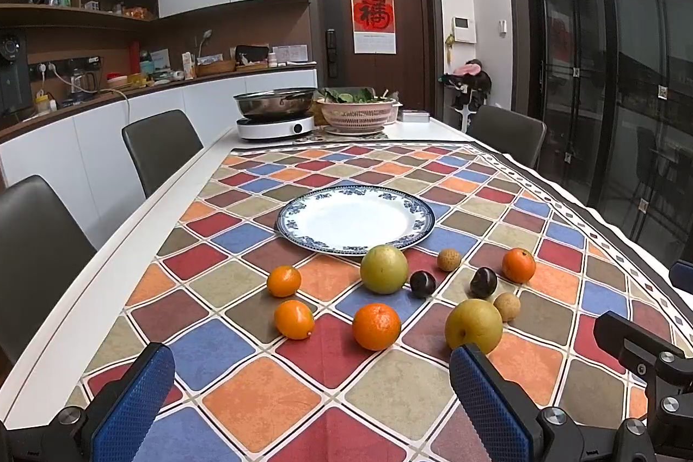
Does sliding the blue-rimmed white plate located at [347, 221] across to the green fruit located at [384, 265] bring it closer to the camera or take it farther from the camera?
closer
From what you can see, is the green fruit located at [384, 265] too wide to fit between fingers opened to 10 cm? Yes or no?
no
